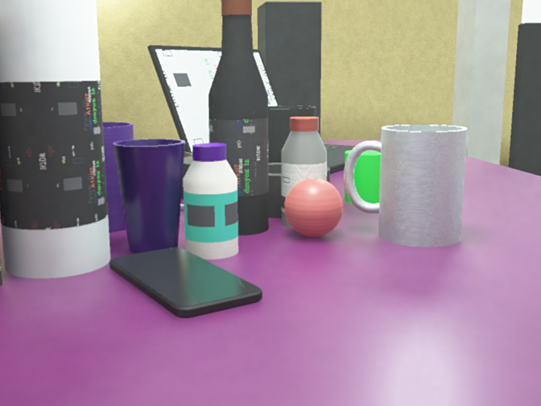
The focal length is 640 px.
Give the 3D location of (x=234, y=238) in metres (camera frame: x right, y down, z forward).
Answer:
(-0.032, 0.032, 0.569)

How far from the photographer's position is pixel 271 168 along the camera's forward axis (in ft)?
2.588

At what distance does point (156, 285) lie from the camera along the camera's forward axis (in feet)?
1.525

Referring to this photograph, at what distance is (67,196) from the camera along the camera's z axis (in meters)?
0.501

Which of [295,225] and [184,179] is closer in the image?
[184,179]

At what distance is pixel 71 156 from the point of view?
49.8 centimetres

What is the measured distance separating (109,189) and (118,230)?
4.5 cm

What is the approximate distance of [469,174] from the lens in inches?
39.59

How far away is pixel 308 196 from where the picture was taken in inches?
23.83

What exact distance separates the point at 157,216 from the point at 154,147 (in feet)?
0.203

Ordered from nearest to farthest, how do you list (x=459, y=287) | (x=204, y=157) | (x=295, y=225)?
(x=459, y=287)
(x=204, y=157)
(x=295, y=225)

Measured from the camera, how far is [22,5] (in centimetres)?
46.5

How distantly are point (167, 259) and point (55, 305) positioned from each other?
0.355 ft

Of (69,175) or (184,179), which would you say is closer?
(69,175)

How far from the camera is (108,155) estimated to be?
638 millimetres

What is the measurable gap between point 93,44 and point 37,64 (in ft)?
0.171

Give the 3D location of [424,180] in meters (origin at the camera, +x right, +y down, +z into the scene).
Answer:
(0.139, -0.020, 0.584)
